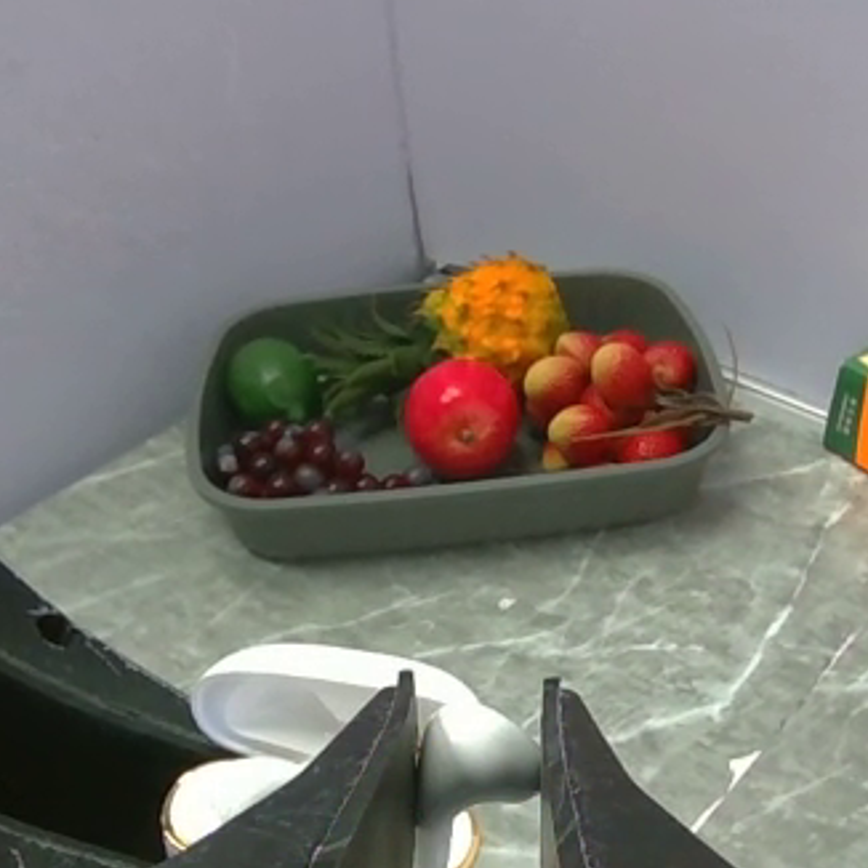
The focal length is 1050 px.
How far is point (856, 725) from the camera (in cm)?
56.8
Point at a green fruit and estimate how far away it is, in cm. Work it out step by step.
Position in the image: (272, 384)
Edge pixels: (227, 380), (315, 380)
Size in the image = 315 − 227 = 88 px
Physical size ≈ 6.3 cm
Distance from the camera = focal length × physical size ÷ size in the image = 1050 × 6.3 ÷ 88 = 75.2 cm
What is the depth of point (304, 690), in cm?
18.1
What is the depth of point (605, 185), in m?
0.814
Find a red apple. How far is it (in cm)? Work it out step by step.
Position in the image: (461, 403)
Edge pixels: (403, 419), (517, 419)
Size in the image = 517 − 403 = 114 px
Physical size ≈ 7.6 cm
Distance from the camera = focal length × physical size ÷ size in the image = 1050 × 7.6 ÷ 114 = 70.0 cm
